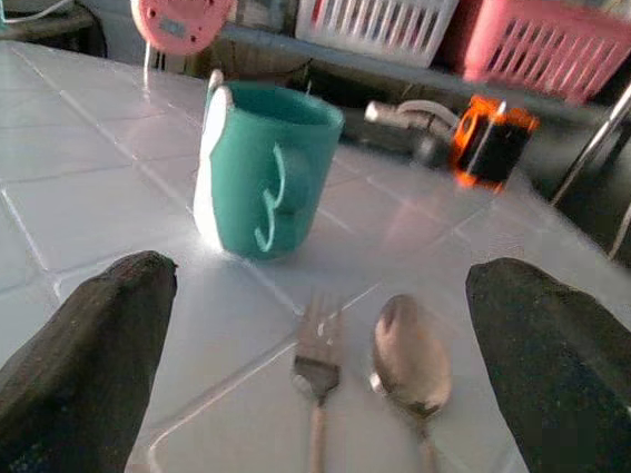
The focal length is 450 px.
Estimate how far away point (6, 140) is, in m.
0.364
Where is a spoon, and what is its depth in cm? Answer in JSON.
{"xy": [412, 364], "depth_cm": 21.8}
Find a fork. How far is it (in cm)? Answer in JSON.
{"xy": [315, 370], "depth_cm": 21.7}
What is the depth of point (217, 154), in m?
0.245
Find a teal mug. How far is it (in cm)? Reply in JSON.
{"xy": [270, 138], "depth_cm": 22.7}
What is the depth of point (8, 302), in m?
0.213
